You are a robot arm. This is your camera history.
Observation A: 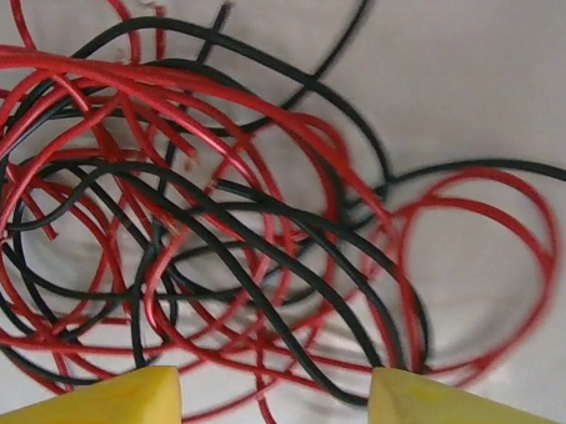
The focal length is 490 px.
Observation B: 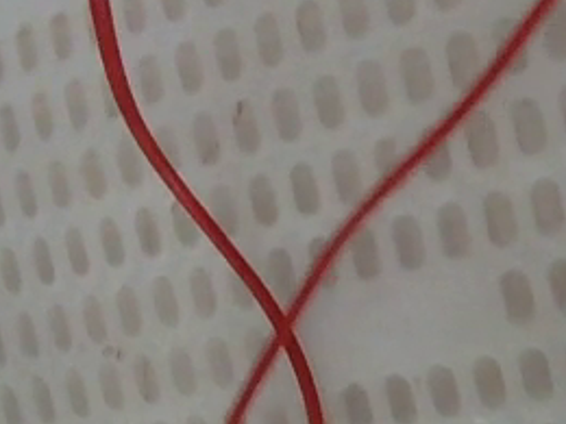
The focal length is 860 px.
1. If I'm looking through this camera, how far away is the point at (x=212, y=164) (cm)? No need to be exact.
about 19 cm
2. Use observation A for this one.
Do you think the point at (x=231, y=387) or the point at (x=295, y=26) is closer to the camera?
the point at (x=295, y=26)
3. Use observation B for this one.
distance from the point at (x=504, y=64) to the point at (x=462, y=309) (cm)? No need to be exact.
about 5 cm
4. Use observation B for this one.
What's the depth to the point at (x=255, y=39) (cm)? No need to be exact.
about 18 cm
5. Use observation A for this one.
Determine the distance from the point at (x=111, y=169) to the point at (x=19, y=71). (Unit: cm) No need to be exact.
about 6 cm
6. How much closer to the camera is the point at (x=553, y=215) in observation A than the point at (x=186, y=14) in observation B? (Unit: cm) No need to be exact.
4 cm
